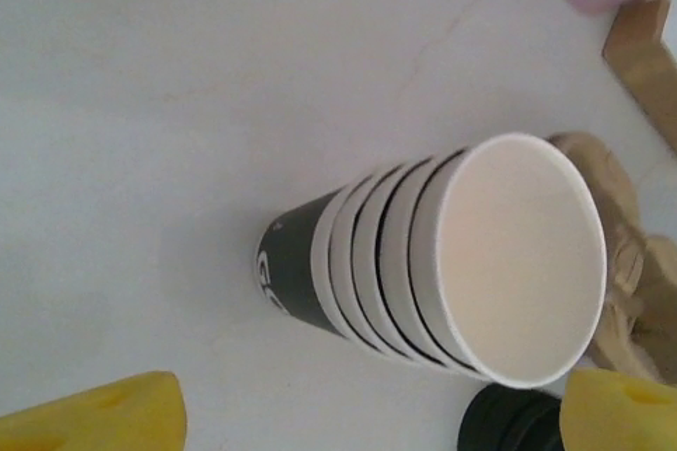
(1) Suppose you drive the end effector forward by 190 millimetres. Would you still come up short of the cup @ (508, 248)?
Solution: no
(2) Is the cup @ (508, 248) right of the gripper or left of it?
Solution: right
